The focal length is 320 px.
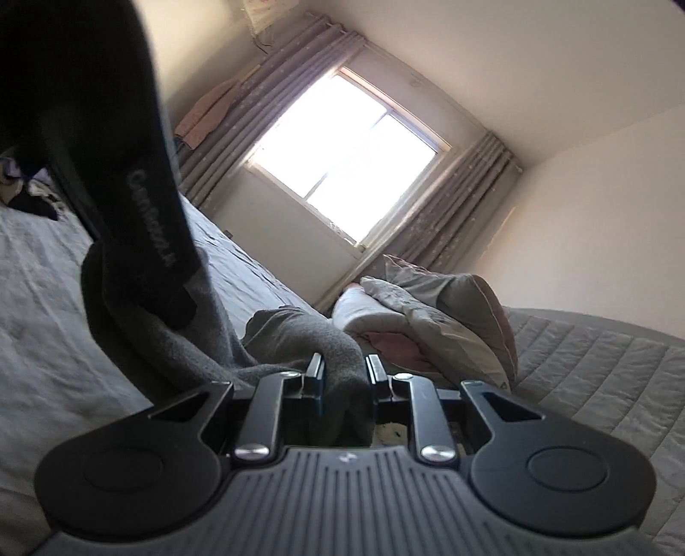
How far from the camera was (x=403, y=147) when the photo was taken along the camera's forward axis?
2.637m

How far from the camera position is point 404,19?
71.61 inches

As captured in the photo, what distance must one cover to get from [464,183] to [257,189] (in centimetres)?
174.2

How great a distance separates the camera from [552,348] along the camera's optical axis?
2.842 ft

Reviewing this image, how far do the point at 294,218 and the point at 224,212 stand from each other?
1.929 feet

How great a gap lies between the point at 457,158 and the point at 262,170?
1.662m

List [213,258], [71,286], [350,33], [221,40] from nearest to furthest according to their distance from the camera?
1. [71,286]
2. [213,258]
3. [221,40]
4. [350,33]

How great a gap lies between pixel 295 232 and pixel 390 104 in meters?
1.444

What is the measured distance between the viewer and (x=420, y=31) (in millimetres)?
1847

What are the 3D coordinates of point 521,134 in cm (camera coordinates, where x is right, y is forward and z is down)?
(148.5, 215.9, -126.5)

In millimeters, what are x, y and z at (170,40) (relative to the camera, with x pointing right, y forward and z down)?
(-1176, 1409, -1636)

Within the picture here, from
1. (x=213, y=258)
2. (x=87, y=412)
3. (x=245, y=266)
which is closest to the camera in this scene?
(x=87, y=412)

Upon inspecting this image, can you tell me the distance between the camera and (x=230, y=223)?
96.21 inches

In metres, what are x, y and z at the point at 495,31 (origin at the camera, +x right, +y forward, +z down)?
(0.979, 1.390, -1.647)

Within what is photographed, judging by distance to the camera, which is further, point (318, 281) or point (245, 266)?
point (318, 281)

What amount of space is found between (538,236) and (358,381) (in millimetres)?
1925

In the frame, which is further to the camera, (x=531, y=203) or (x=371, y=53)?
(x=371, y=53)

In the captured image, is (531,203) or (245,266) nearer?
(245,266)

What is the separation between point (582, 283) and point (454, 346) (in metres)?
0.813

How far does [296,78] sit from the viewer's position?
2.281 metres

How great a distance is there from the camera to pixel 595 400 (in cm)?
56.2

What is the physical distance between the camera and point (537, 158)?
225.6 centimetres

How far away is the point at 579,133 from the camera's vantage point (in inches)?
63.38
